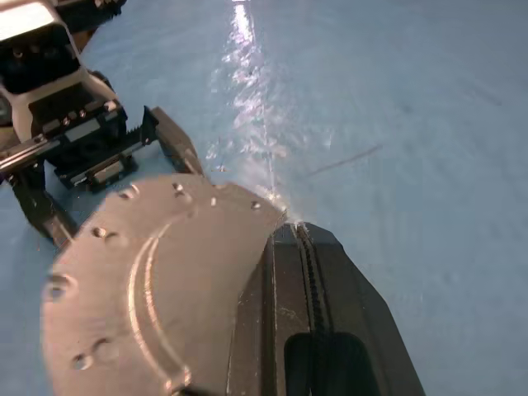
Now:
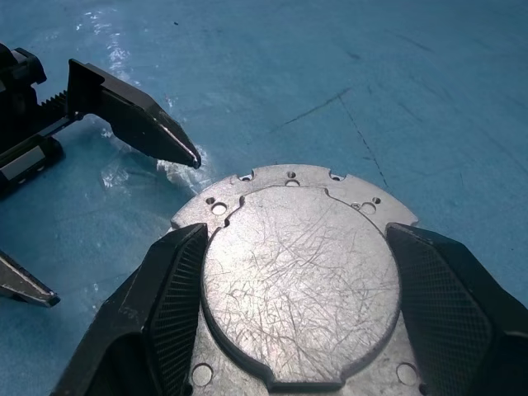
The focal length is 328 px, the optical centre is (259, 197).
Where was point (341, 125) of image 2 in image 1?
[360, 181]
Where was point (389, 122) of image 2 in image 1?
[414, 184]
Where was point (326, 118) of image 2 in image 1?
[348, 172]
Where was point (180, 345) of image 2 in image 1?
on the gripper
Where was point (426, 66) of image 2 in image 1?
[488, 125]
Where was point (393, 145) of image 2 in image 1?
[408, 208]
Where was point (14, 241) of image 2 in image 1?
hidden
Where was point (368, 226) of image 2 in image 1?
hidden
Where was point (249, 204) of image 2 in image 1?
hidden
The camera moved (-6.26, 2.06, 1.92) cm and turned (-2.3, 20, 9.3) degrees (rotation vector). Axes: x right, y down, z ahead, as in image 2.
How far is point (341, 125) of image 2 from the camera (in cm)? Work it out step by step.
In image 1: (360, 181)
Lens distortion: small
Corrected for the turn = (360, 181) rotated by (2.3, -20, -9.3) degrees = (238, 162)
Disparity in x = 238 - 341 = -103 px
Pixels from centre = 238 - 259 = -21 px
Depth = (focal length × move right - pixels from centre × move ahead) / disparity = (328 × (-6.26) - (-21) × 1.92) / (-103) = (-2053.28 - (-40.32)) / (-103) = -2012.96 / (-103) = 19.5 cm
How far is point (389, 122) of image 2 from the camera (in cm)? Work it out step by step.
In image 1: (414, 184)
Lens distortion: small
Corrected for the turn = (414, 184) rotated by (2.3, -20, -9.3) degrees = (285, 159)
Disparity in x = 285 - 389 = -104 px
Pixels from centre = 285 - 259 = 26 px
Depth = (focal length × move right - pixels from centre × move ahead) / disparity = (328 × (-6.26) - 26 × 1.92) / (-104) = (-2053.28 - 49.92) / (-104) = -2103.2 / (-104) = 20.2 cm
